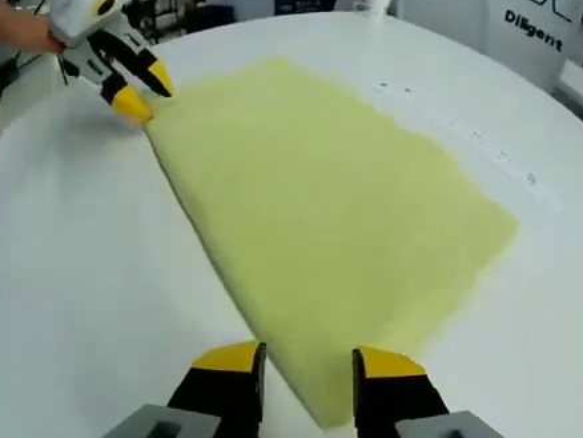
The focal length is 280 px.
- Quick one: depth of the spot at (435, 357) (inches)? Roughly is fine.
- 5 inches
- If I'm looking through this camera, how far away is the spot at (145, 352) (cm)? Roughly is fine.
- 13 centimetres
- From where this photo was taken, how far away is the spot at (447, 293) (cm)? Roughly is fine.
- 15 centimetres
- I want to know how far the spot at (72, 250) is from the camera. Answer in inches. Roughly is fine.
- 7 inches
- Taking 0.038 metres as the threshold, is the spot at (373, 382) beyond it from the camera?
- Yes
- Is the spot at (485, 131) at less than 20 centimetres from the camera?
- No
